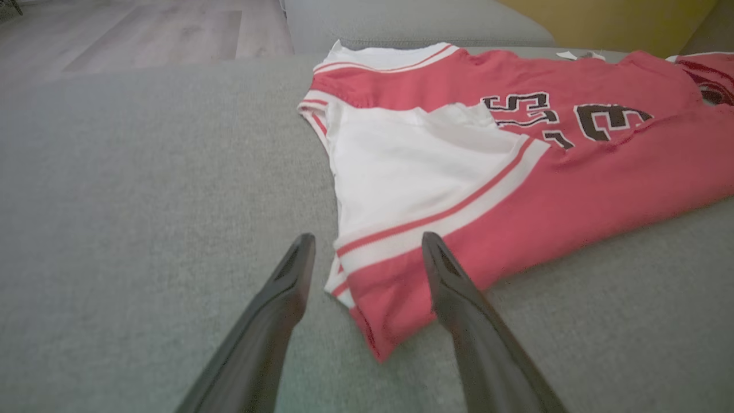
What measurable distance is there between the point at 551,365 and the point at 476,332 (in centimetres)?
8.1

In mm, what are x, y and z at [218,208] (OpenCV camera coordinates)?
(-82, -6, 154)

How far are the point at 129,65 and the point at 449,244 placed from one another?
158.8 centimetres

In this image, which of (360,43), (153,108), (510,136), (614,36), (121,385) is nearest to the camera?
(121,385)

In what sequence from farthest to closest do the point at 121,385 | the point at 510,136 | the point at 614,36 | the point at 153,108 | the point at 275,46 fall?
the point at 275,46
the point at 614,36
the point at 153,108
the point at 510,136
the point at 121,385

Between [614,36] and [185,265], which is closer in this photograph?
[185,265]

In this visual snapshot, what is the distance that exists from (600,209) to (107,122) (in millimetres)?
350

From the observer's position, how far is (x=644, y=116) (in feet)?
0.74

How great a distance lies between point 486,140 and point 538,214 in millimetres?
65

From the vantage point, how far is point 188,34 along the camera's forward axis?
1415 millimetres

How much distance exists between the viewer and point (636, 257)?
15.2 centimetres

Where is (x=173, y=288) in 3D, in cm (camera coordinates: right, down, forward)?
(-8.8, 3.2, 12.5)

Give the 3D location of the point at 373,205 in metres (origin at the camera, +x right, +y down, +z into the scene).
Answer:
(0.004, -0.008, 0.153)

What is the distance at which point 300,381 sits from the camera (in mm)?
107

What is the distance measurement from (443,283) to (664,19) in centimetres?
90.1

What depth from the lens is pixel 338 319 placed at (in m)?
0.12

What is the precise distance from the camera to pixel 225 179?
0.17 m

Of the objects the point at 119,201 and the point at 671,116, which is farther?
the point at 671,116

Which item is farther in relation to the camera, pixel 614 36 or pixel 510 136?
pixel 614 36

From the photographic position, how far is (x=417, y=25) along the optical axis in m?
0.53

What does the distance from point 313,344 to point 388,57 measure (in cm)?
28.1

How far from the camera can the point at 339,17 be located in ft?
1.81

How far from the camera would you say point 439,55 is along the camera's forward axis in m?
0.28
